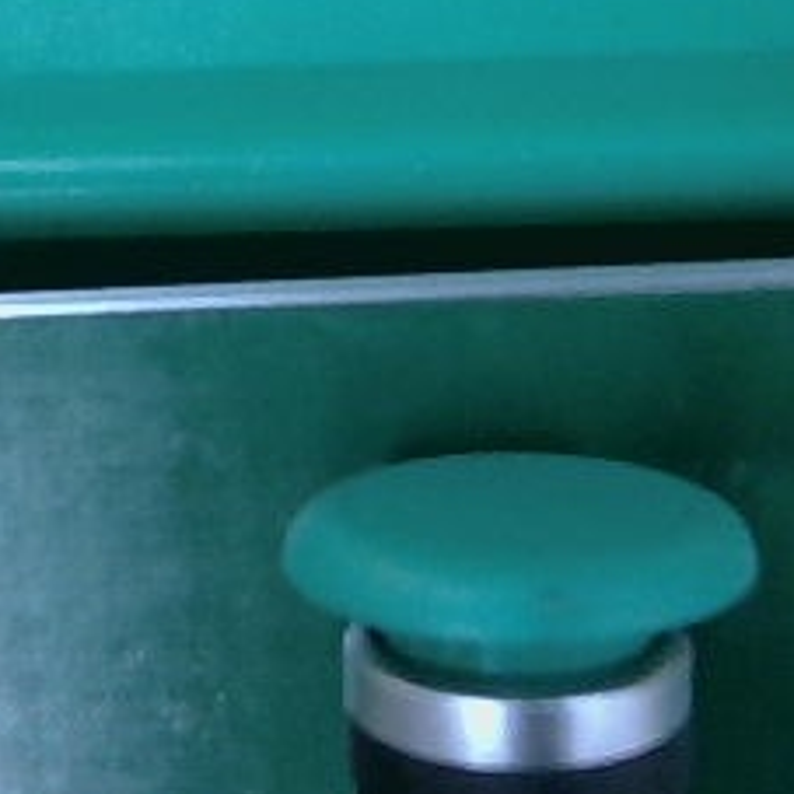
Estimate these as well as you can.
Input: I'm curious how long the green button at column 501, row 564 is.
Output: 40mm
